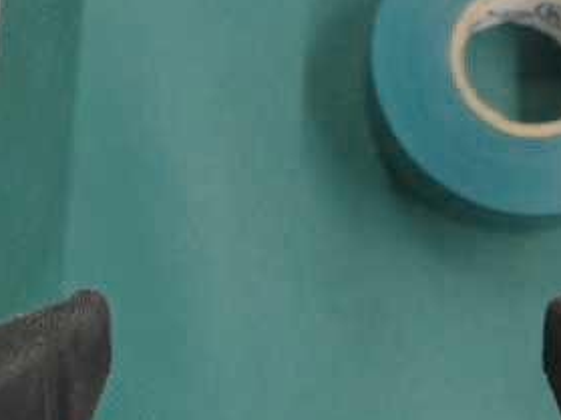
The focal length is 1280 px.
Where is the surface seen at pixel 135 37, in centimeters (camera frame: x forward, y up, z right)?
(29.5, 3.9, -3.3)

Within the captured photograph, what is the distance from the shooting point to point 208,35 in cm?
29.7

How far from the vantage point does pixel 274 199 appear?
0.948 ft

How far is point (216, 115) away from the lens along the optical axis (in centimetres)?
29.3

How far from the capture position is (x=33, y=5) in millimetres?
295

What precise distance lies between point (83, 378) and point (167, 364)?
0.124 metres

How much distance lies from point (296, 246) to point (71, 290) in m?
0.051

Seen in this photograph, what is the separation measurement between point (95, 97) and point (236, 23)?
0.121 ft

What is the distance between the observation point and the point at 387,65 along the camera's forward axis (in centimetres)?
28.0

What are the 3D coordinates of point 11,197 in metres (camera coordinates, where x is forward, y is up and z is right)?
(0.284, 0.003, -0.059)

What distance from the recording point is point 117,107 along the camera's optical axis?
11.45 inches

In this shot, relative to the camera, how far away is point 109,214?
28.5 cm

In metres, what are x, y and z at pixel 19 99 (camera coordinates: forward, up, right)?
(0.289, 0.025, -0.059)

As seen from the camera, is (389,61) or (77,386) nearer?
(77,386)

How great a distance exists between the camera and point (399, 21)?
283 millimetres

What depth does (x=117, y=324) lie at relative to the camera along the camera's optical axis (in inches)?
10.99

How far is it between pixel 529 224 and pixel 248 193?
0.207ft

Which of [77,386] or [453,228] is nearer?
[77,386]

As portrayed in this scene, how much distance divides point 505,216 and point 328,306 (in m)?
0.044
